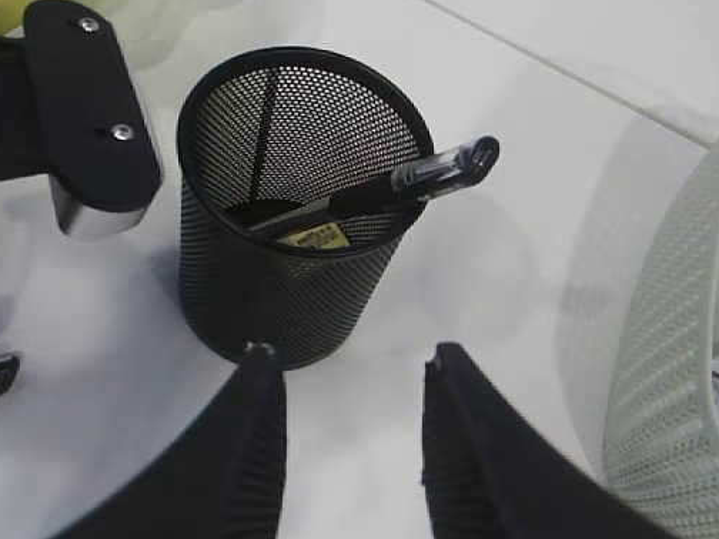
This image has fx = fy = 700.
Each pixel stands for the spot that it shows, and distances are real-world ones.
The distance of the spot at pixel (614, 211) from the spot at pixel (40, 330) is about 11.0 inches.
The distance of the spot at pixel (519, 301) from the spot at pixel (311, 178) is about 4.5 inches.
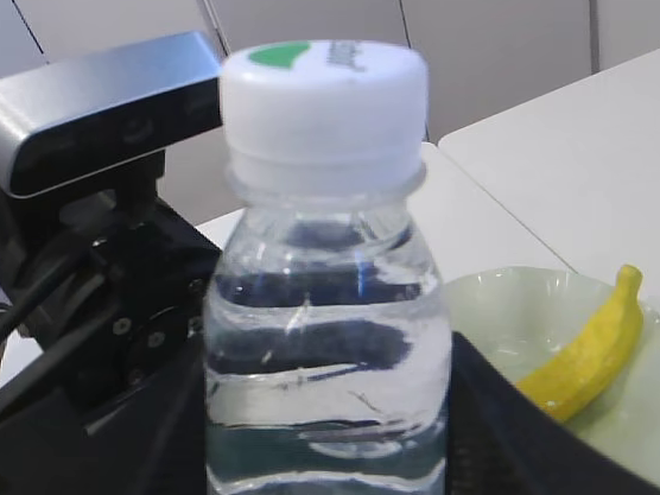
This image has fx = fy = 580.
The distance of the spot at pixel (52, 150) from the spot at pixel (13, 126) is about 0.5 inches.
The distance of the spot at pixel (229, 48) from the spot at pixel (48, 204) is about 46.5 inches.
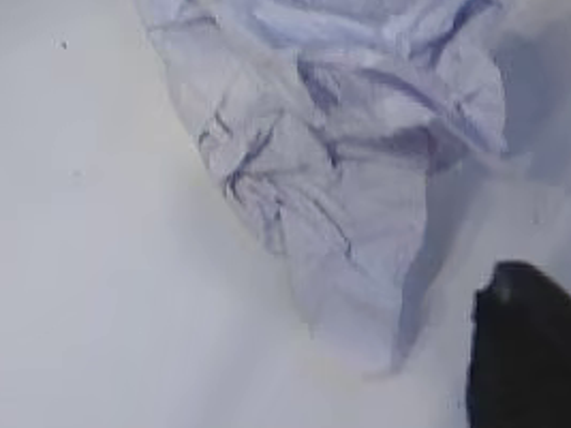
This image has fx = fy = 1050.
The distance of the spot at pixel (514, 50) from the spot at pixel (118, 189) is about 4.8 inches.
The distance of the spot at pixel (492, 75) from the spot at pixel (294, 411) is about 4.1 inches.
